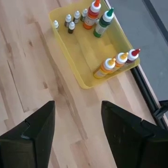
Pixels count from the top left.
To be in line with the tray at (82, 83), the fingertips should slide 34 mm to the right.
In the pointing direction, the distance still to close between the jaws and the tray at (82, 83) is 300 mm.
